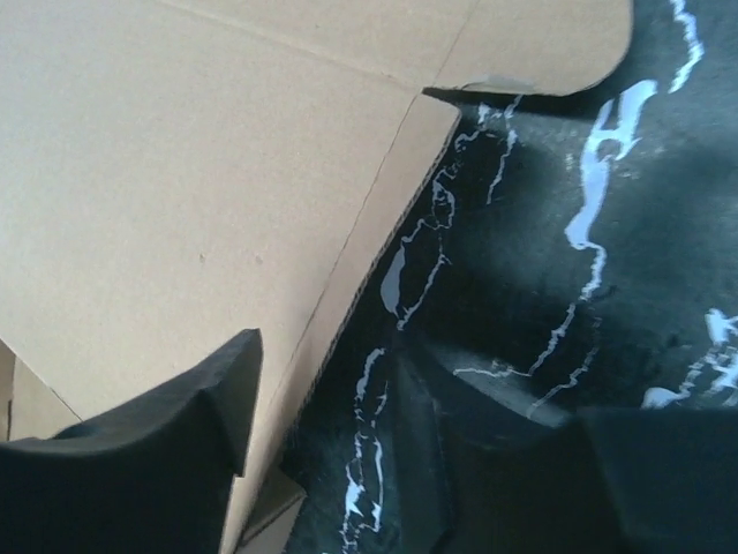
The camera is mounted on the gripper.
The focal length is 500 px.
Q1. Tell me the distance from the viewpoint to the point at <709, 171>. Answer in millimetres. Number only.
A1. 145

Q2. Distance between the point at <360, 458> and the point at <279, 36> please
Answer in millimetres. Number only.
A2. 174

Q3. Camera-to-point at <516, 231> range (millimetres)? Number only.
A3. 174

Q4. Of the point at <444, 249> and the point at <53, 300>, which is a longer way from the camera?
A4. point at <53, 300>

